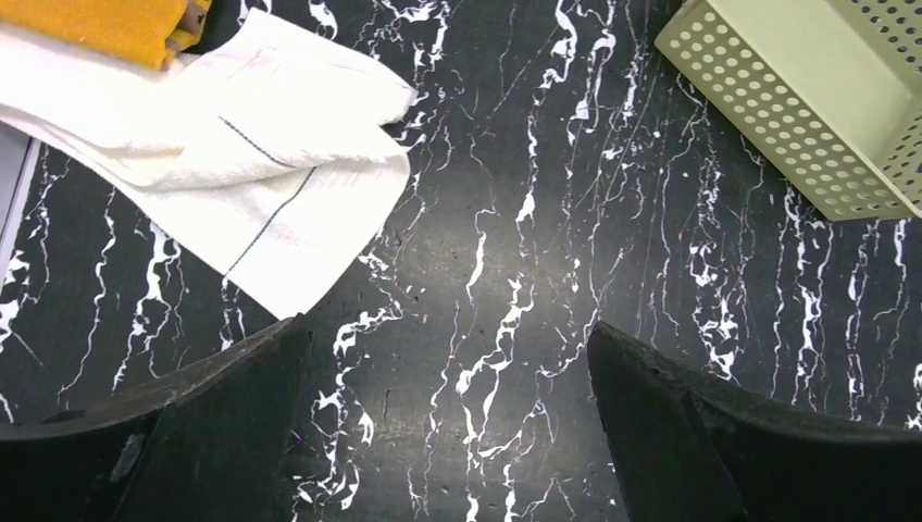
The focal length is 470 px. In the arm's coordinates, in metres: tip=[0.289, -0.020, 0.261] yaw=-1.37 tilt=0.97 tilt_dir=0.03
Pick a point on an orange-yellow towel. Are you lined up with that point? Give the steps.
Orange-yellow towel: at (139, 32)
Going straight down, the gripper lands at: (383, 309)
Gap right in the image ≈ -0.167 m
Gap up in the image ≈ 0.184 m
Image right, in the arm's axes = (cos(yaw), sin(yaw)) = (cos(-1.37), sin(-1.37)) = (0.199, -0.980)
Image up, in the arm's axes = (-sin(yaw), cos(yaw)) = (0.980, 0.199)
Move = gap right × image right + gap up × image up = -0.167 × (0.199, -0.980) + 0.184 × (0.980, 0.199) = (0.147, 0.200) m
Target = tip + move = (0.289, -0.020) + (0.147, 0.200) = (0.436, 0.180) m
Length of the move = √(0.147² + 0.200²) = 0.248 m
Lined up (within 0.02 m)? 0.248 ≥ 0.02, so no
